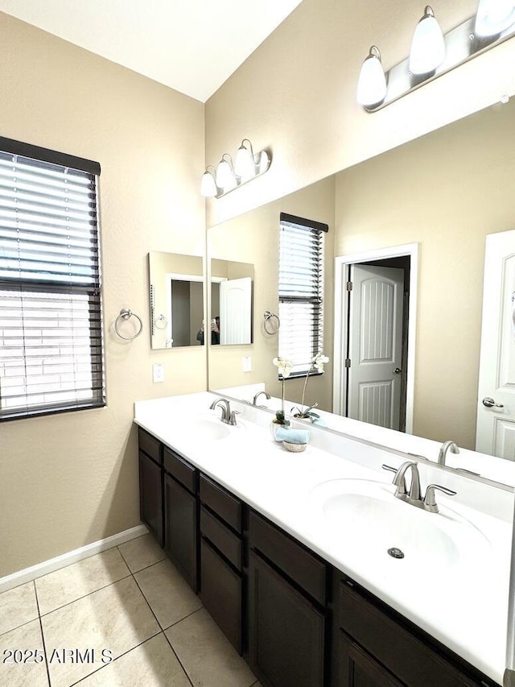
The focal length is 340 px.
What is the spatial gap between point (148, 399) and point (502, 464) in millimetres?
1881

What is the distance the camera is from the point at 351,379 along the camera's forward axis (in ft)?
4.96

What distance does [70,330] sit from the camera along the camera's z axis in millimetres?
1923

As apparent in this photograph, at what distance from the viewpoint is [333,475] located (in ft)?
4.41

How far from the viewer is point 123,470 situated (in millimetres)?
2168

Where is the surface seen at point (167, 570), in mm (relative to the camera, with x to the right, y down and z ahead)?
(-520, 1314, 1966)

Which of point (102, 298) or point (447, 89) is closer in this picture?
point (447, 89)

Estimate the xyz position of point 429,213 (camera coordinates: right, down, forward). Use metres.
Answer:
(0.60, -0.46, 1.19)

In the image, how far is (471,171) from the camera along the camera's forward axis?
108 centimetres

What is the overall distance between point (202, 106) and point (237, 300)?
1.38 metres

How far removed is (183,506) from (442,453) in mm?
1219

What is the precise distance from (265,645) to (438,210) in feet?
5.36

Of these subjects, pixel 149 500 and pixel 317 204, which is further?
pixel 149 500

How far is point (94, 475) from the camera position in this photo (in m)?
2.06

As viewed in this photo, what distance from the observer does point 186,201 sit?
2.31 metres

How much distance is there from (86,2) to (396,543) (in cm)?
261

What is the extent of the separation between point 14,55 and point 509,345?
2503 millimetres

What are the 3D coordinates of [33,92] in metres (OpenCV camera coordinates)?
(-1.15, -1.28, 1.74)

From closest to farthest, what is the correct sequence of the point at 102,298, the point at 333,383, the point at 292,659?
the point at 292,659, the point at 333,383, the point at 102,298

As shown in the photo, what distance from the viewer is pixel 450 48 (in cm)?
108

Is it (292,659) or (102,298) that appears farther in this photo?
(102,298)

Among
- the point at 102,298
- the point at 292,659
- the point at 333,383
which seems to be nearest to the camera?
the point at 292,659

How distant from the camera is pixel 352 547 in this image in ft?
3.03
